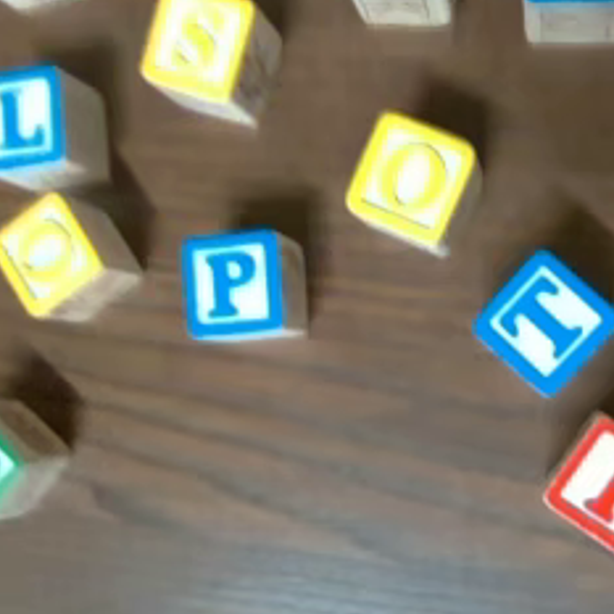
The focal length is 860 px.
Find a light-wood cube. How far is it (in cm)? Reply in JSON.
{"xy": [217, 48], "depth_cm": 25.1}
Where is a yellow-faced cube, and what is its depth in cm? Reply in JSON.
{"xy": [415, 183], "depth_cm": 24.2}
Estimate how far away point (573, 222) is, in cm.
26.2
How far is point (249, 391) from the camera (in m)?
0.29
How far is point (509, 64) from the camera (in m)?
0.26
